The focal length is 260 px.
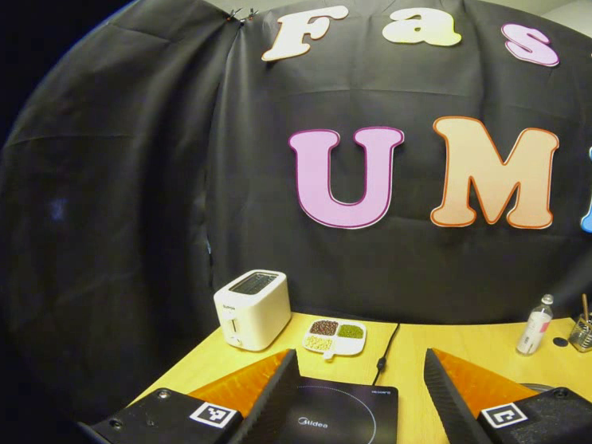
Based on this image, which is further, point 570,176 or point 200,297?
point 200,297

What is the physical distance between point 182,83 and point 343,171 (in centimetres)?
68.5

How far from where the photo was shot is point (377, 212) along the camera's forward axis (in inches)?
24.30

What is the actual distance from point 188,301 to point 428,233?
0.808 meters

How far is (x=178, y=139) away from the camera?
754 millimetres

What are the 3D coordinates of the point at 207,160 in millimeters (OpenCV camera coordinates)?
(-322, -243, 843)

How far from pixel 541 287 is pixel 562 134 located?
512mm

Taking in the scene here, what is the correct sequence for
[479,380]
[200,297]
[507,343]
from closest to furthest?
1. [479,380]
2. [507,343]
3. [200,297]

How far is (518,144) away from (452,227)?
1.045 ft

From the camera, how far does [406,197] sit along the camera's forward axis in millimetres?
585

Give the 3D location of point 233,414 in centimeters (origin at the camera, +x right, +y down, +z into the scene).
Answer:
(-3.1, 7.9, 6.8)

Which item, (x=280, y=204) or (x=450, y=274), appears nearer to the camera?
(x=450, y=274)

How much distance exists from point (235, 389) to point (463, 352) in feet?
1.999

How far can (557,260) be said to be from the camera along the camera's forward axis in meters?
0.405

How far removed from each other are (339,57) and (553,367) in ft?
3.819

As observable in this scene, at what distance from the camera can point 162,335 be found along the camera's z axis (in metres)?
0.703

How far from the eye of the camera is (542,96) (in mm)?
368

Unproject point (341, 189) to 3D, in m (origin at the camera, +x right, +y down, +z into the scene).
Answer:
(0.117, -0.099, 0.661)

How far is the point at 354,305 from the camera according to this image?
681mm

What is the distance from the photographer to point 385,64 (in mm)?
575

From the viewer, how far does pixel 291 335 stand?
62.0 cm

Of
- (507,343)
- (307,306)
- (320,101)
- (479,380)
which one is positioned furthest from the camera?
(307,306)

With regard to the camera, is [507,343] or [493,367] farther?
[507,343]
